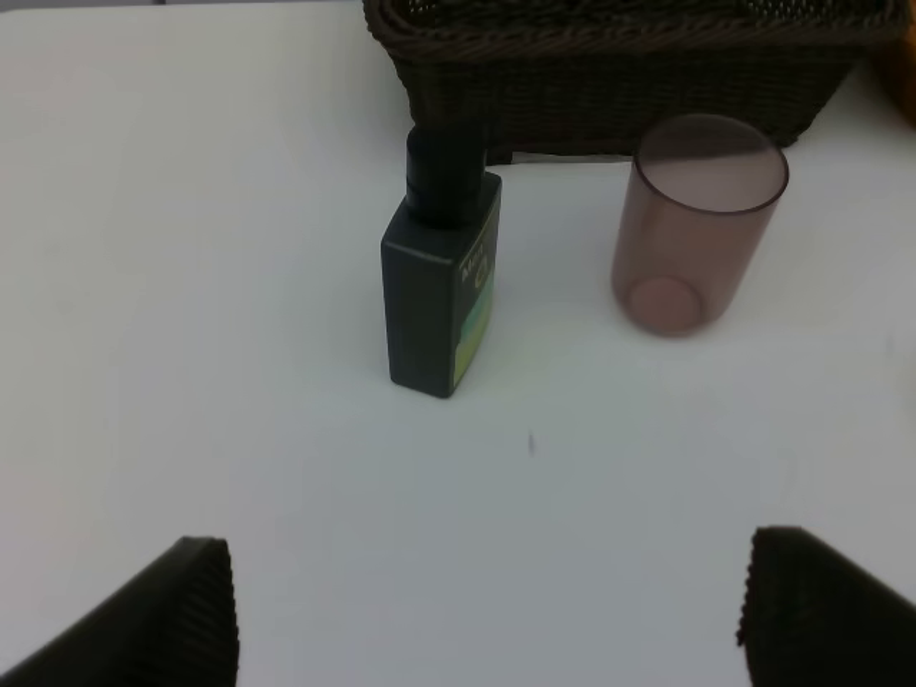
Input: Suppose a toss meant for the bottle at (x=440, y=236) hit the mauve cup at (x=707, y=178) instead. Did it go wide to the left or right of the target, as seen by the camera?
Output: right
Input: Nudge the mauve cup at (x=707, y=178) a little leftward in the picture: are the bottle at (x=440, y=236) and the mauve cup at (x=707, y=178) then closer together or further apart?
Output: closer together
